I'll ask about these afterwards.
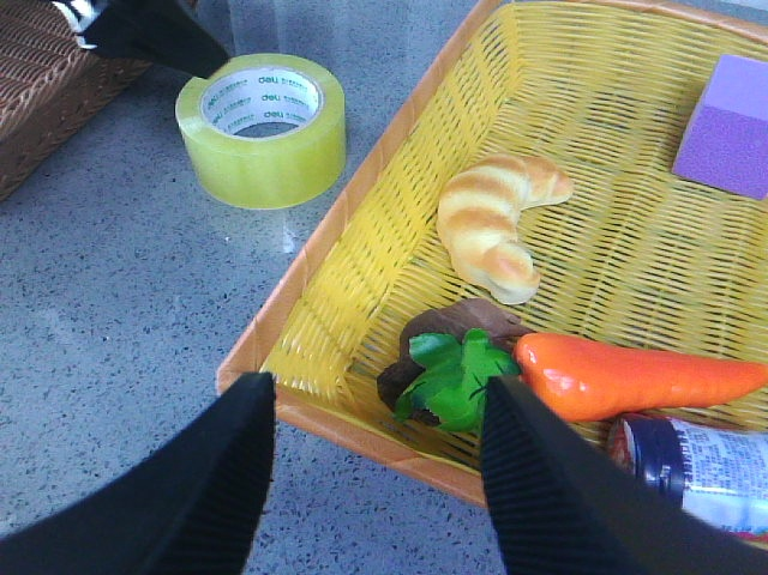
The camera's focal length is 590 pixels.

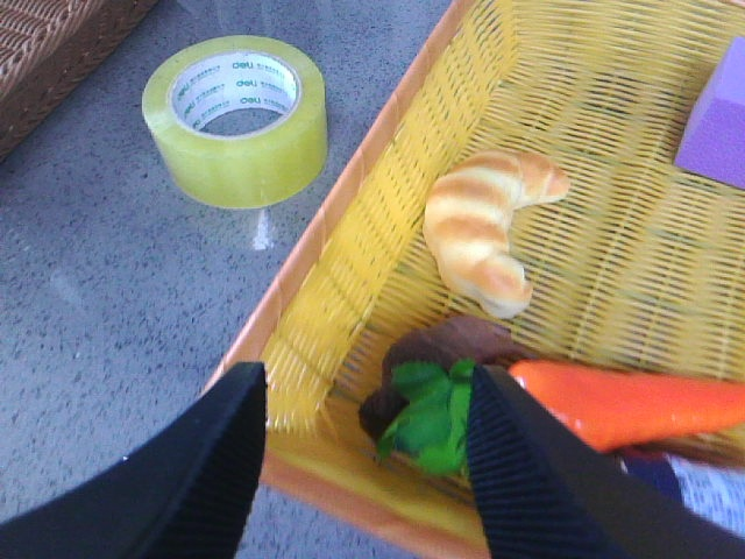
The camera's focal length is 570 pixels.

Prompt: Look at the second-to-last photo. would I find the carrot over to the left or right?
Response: Right.

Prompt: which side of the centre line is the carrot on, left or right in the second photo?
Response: Right.

